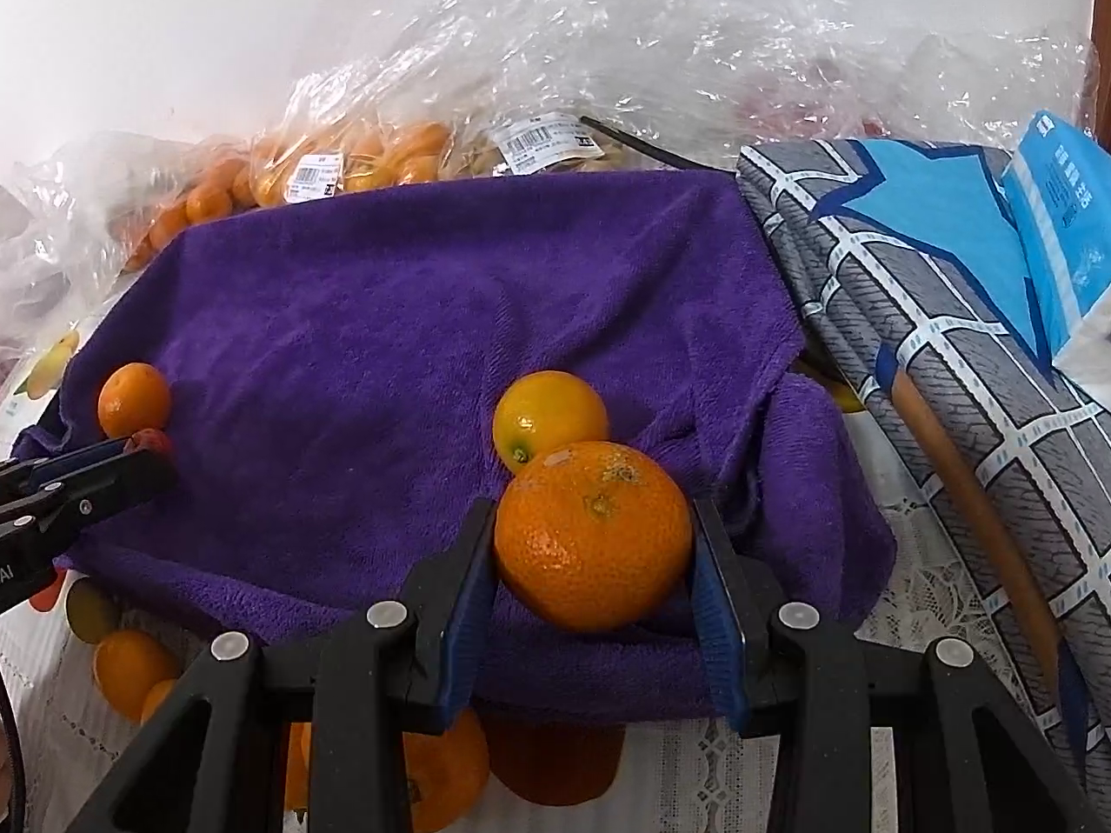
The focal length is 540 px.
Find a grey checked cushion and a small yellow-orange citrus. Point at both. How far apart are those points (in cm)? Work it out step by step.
Grey checked cushion: pixel (974, 396), depth ≈ 11.8 cm
Small yellow-orange citrus: pixel (548, 415), depth ≈ 14.3 cm
Difference in the image plane ≈ 11.5 cm
Depth difference = 14.3 - 11.8 = 2.5 cm
Total distance = √(difference in the image plane² + depth difference²) = √(11.5² + 2.5²) = 11.8 cm
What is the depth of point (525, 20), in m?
0.29
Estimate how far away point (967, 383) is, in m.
0.12
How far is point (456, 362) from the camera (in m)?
0.20
